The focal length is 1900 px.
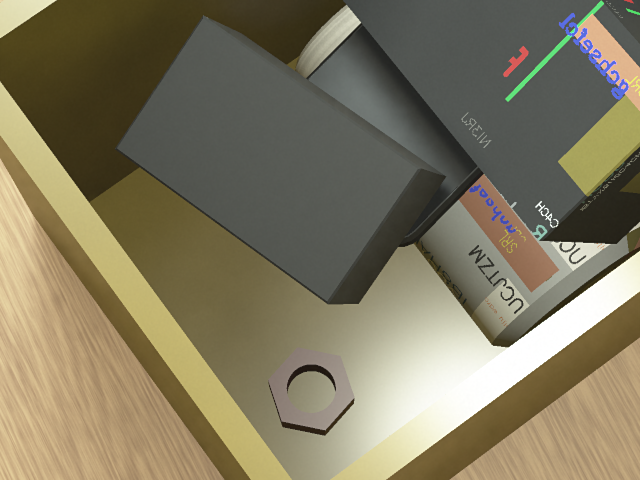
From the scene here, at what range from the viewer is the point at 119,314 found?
678 millimetres

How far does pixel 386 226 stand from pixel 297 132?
0.044 m

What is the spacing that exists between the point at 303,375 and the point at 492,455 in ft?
0.287

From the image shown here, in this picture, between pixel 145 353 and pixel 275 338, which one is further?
pixel 275 338

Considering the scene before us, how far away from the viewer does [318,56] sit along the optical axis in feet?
2.561

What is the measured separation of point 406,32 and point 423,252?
13.8 cm

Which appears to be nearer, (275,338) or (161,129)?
(161,129)

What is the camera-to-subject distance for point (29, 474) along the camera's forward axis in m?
0.805

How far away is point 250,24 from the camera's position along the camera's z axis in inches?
30.24

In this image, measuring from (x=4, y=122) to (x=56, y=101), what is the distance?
9.0cm

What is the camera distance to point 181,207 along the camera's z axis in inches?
32.69

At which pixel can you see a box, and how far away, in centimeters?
(279, 163), 64.7 centimeters

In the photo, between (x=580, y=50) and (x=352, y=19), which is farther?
(x=352, y=19)

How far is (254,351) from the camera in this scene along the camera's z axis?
815mm

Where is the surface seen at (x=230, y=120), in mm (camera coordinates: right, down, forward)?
(-31, -41, 652)

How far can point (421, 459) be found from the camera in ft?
1.996

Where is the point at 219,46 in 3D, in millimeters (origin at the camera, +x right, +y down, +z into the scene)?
(-35, -67, 653)

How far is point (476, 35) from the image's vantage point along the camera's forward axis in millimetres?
656
